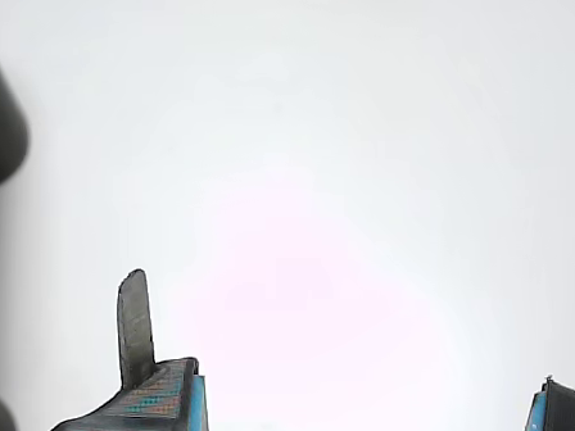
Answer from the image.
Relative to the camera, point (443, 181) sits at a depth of 0.31m.
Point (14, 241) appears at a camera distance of 0.31m.
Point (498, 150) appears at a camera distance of 0.32m.
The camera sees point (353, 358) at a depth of 0.29m.
